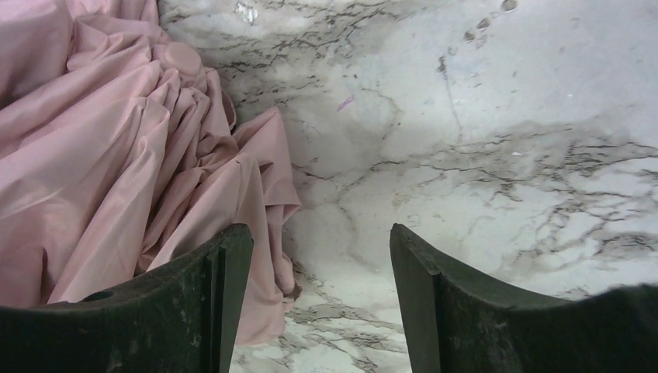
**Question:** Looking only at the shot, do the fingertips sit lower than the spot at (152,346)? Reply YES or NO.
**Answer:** NO

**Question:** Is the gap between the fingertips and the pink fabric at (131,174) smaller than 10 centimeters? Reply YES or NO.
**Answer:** YES

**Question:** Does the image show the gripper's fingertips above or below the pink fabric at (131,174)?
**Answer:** below

